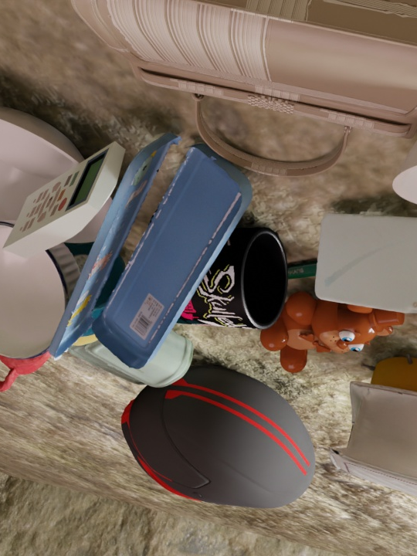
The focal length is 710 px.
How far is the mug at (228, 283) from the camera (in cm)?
58.1
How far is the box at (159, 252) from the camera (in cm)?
52.5
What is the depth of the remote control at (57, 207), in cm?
50.2
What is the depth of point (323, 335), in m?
0.619
